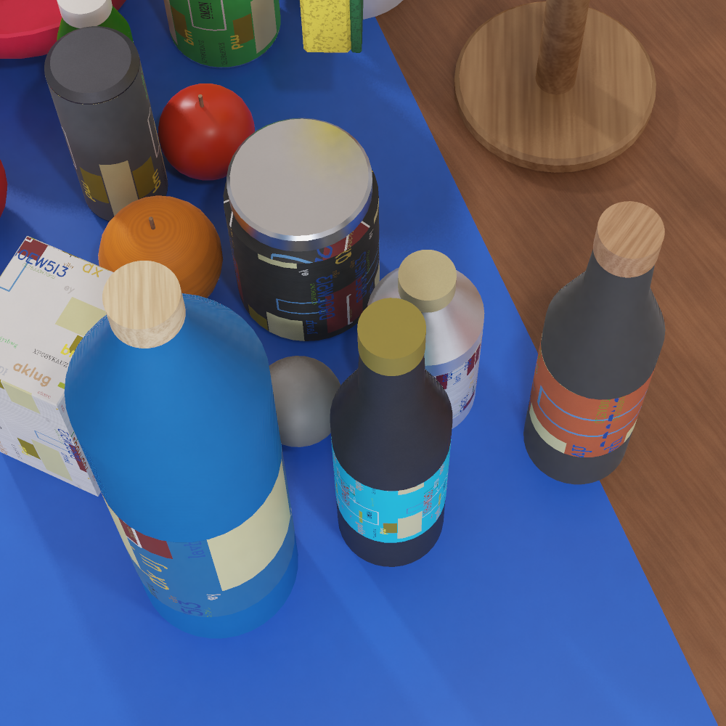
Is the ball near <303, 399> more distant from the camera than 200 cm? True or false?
False
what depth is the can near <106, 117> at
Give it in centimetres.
86.9
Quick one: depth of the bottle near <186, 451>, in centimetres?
63.9
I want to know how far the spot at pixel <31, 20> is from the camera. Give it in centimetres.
103.9
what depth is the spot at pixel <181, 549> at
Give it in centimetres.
72.4
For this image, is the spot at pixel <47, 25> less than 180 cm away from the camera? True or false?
True
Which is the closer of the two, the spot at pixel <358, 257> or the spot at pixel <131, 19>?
spot at pixel <358, 257>
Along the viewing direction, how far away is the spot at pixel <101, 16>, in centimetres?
89.2
